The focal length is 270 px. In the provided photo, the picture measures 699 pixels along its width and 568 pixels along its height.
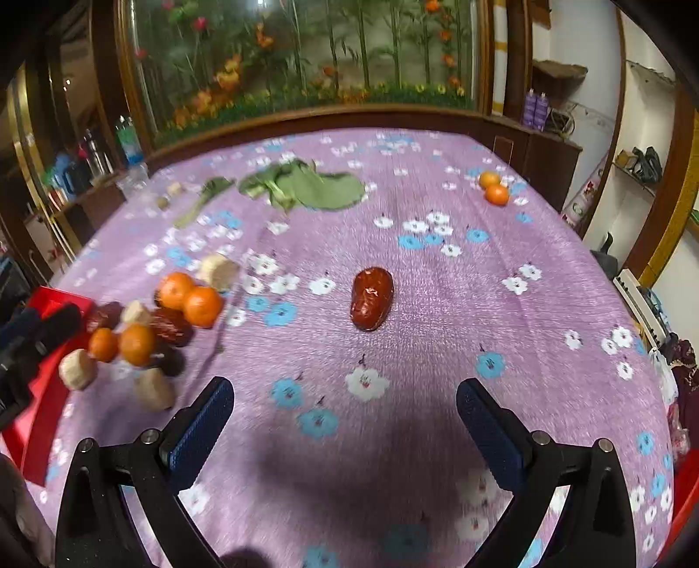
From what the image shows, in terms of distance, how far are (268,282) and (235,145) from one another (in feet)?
4.041

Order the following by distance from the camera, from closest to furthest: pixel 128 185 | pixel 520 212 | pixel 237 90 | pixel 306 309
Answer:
pixel 306 309 < pixel 520 212 < pixel 128 185 < pixel 237 90

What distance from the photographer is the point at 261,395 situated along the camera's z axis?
0.540 feet

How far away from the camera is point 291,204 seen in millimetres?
320

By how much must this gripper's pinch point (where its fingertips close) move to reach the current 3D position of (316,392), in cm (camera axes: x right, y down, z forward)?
(-2.0, 2.2, 3.6)

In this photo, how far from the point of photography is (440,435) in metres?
0.139

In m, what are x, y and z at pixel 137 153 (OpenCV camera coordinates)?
(-1.157, -0.828, 0.980)

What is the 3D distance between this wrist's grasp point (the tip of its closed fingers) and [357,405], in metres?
0.040

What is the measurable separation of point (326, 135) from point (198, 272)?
49.2 cm

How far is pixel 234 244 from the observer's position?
0.280 metres

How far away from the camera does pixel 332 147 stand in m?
0.493

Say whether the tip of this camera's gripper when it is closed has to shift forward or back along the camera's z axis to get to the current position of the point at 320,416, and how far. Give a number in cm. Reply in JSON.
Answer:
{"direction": "forward", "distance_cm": 2.5}

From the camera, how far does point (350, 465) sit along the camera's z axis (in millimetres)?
132

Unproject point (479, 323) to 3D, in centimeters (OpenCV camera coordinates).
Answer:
(10.4, 1.7, 19.0)

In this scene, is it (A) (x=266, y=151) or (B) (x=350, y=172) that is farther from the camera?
(A) (x=266, y=151)

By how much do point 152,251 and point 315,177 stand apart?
0.844ft

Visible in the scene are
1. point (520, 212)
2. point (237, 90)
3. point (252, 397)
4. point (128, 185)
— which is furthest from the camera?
point (237, 90)

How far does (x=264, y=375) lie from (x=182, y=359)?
7.5cm

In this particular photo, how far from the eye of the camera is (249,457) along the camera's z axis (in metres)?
0.136

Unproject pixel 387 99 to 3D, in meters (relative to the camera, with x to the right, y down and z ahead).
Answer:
(0.200, -0.967, 1.003)

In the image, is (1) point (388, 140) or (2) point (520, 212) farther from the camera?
(1) point (388, 140)

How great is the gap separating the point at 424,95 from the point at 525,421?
4.589 ft

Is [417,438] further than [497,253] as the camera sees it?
No

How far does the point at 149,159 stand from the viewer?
102.6cm

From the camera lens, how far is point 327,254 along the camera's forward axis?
255 mm

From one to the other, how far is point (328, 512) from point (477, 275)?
8.68 inches

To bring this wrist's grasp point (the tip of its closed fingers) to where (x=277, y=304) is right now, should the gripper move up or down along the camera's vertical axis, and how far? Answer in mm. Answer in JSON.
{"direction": "up", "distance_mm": 34}
